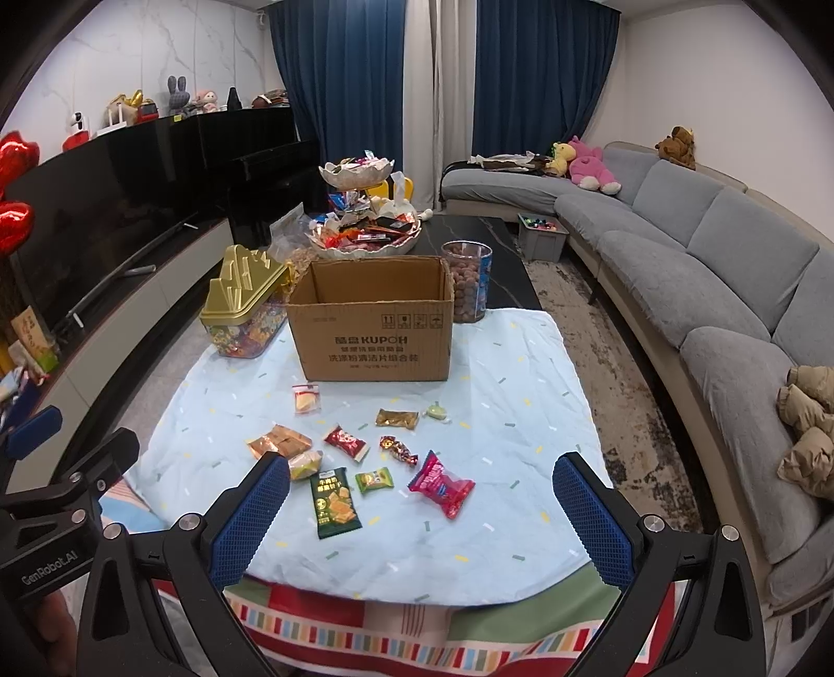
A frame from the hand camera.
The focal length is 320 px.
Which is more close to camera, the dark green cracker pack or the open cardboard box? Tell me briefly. It's the dark green cracker pack.
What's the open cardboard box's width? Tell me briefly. Roughly 23.1cm.
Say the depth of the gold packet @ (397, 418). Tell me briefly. Its depth is about 45.1cm.
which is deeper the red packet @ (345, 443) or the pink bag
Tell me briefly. The red packet is further.
